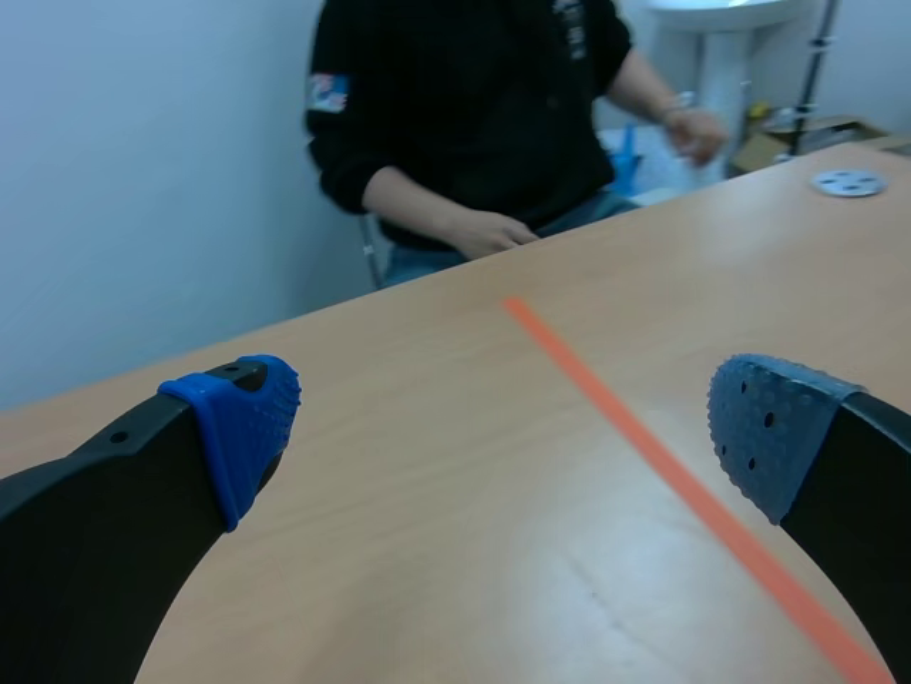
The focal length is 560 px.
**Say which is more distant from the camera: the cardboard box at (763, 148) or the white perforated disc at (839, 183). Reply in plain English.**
The cardboard box is deeper.

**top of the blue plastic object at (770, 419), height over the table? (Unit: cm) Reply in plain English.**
Its top is 26.4 cm up.

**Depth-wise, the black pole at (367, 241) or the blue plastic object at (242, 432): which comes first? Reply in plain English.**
The nearer one is the blue plastic object.

